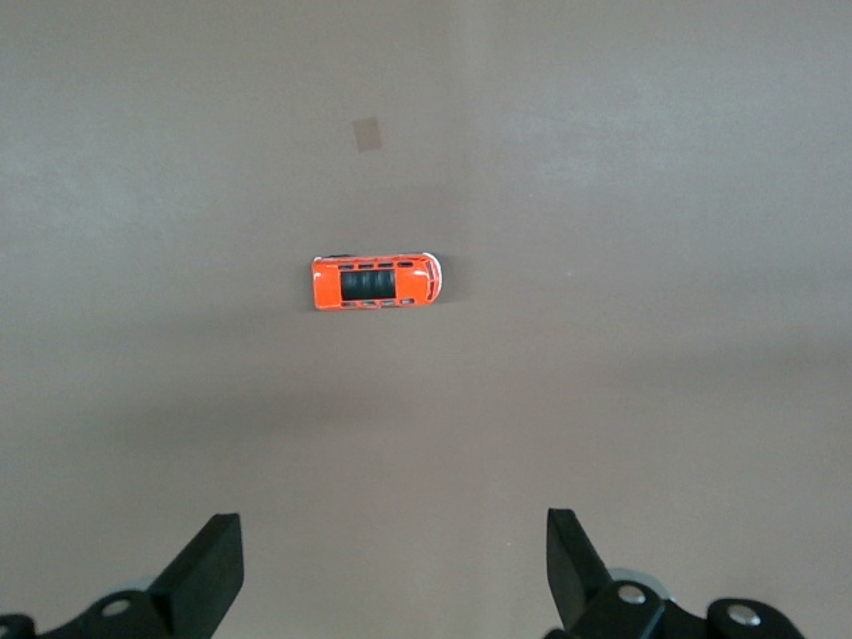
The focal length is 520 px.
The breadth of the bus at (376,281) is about 4.9 cm.
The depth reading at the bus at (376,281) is 47.9 cm.
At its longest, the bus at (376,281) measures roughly 12.1 cm.
